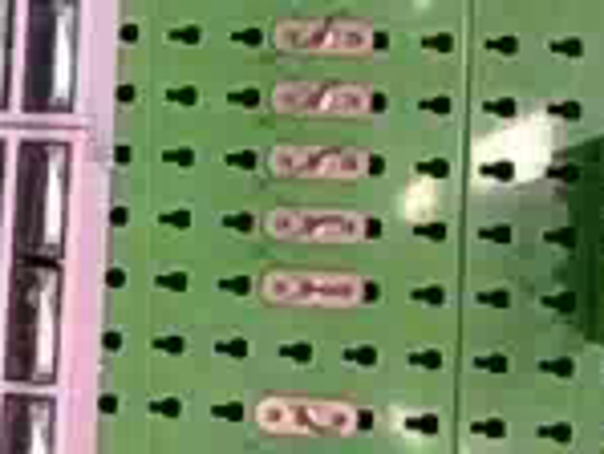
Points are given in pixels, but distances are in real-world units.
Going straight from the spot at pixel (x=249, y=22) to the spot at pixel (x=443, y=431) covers 355 millimetres.
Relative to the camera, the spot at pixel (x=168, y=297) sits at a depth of 688 millimetres.
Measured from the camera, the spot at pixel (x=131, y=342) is 683 millimetres away.
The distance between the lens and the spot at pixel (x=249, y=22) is 709 millimetres.
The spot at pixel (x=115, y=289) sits 684 millimetres from the camera.
